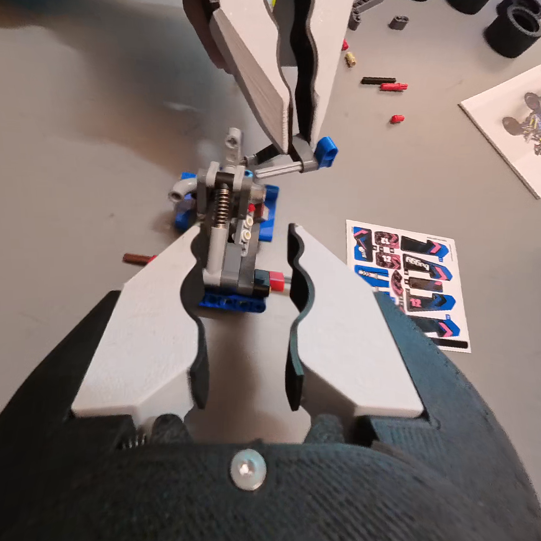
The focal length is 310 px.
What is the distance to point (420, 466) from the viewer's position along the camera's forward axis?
2.28 inches

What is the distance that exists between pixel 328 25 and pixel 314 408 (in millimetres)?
150

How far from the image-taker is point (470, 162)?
26.3 centimetres

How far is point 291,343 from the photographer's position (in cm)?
7.9

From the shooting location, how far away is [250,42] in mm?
121

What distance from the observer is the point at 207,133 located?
20.2cm

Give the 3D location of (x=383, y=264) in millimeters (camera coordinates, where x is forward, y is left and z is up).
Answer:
(213, -74, 5)

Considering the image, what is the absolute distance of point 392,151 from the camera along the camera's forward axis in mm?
243

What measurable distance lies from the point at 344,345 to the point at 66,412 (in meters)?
0.062

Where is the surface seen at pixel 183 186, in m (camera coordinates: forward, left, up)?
(0.144, 0.043, 0.041)

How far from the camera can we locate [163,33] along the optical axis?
214 mm

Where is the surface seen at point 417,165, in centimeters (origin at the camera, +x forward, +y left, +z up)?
(24.6, -11.3, 8.3)

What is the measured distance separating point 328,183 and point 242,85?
0.102 metres

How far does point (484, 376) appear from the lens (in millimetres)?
211

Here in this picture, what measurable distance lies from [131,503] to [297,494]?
25 mm

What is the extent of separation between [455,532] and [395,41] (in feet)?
1.155

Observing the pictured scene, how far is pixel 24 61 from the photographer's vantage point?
0.586 ft
